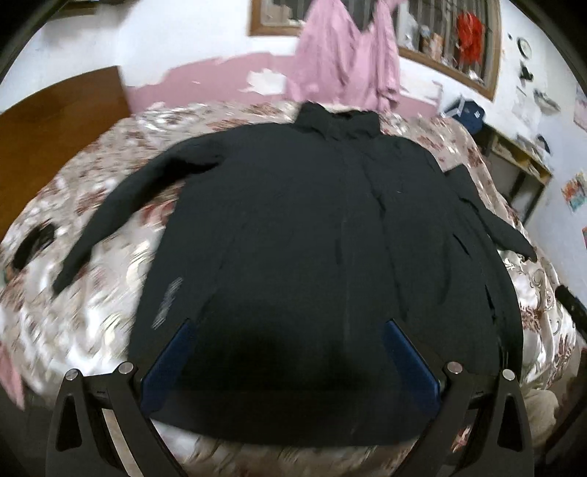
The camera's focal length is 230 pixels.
[request] What's the z-distance of the black coat at pixel (x=312, y=227) from the camera in centimeters?
[reply] about 27.7 centimeters
[request] What is the depth value of the floral bedspread at pixel (x=110, y=300) in centimeters?
[reply] about 21.6 centimeters
[request] how far away is the spot at pixel (x=217, y=280) from the camera in this shot
Report lengths in centimeters.
[reply] about 22.6 centimeters
[request] What's the camera depth reading for the spot at pixel (x=315, y=81) in centimeters?
[reply] about 100.5 centimeters
